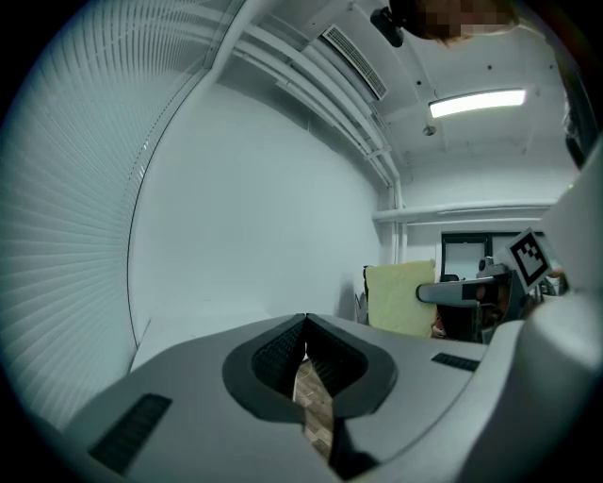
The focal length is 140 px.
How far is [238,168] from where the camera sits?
99.6 centimetres

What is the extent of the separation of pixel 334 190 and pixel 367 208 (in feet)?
3.218

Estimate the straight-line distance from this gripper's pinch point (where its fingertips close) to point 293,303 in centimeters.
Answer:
124.5

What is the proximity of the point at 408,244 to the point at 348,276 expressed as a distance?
1.462m

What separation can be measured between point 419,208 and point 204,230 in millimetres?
2724

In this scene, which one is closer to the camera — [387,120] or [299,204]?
[299,204]

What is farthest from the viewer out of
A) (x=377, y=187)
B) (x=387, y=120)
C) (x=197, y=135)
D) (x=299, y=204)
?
(x=377, y=187)

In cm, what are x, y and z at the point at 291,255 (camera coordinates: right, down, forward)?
(-9.7, 12.2, 127.2)

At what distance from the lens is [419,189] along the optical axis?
2.179 m

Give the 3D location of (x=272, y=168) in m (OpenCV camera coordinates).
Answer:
(-0.270, -0.671, 1.201)

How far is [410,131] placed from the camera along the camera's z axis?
176.1 centimetres

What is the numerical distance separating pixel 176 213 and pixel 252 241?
0.559 m

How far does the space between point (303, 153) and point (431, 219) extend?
222.5 centimetres

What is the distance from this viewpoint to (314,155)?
62.23 inches

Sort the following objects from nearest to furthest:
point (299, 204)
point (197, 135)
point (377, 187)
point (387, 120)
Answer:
point (197, 135)
point (299, 204)
point (387, 120)
point (377, 187)

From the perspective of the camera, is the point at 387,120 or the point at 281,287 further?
the point at 387,120

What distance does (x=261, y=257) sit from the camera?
1084mm

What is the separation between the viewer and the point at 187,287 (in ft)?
2.402

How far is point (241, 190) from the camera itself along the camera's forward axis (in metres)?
1.010

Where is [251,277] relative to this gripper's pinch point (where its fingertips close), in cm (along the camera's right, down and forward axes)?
(-39.3, 21.8, 90.7)

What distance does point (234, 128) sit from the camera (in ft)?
3.155

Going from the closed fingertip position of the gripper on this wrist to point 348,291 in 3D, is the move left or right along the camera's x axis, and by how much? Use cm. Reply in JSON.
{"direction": "right", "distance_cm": 61.3}

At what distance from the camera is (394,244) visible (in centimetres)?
233.1

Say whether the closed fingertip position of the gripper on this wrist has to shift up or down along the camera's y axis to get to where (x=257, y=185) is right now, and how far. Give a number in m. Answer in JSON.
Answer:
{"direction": "up", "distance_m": 0.519}

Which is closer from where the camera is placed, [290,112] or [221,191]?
[221,191]

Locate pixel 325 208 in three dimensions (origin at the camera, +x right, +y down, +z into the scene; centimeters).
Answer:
(27.1, -39.5, 162.7)

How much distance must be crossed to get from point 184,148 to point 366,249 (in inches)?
99.69
